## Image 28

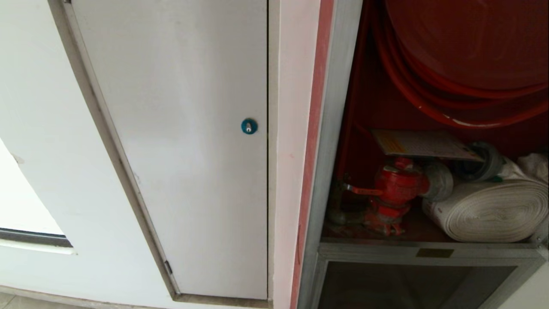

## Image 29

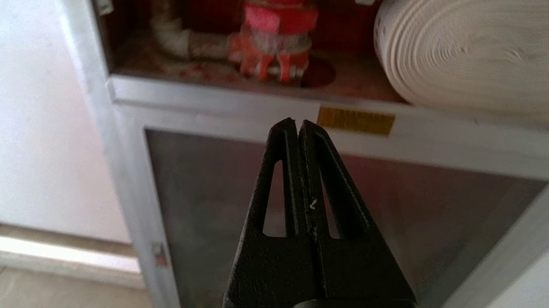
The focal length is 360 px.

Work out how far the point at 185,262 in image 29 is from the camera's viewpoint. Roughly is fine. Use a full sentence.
The point at 185,262 in image 29 appears at a camera distance of 73 cm.
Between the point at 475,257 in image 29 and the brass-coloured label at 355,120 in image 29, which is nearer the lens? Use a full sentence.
Of the brass-coloured label at 355,120 in image 29 and the point at 475,257 in image 29, the camera is closer to the brass-coloured label at 355,120 in image 29.
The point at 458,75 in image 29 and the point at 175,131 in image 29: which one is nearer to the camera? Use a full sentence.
Of the point at 458,75 in image 29 and the point at 175,131 in image 29, the camera is closer to the point at 458,75 in image 29.
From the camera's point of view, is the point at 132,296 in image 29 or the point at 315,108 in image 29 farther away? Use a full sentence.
Of the point at 315,108 in image 29 and the point at 132,296 in image 29, the camera is farther from the point at 132,296 in image 29.
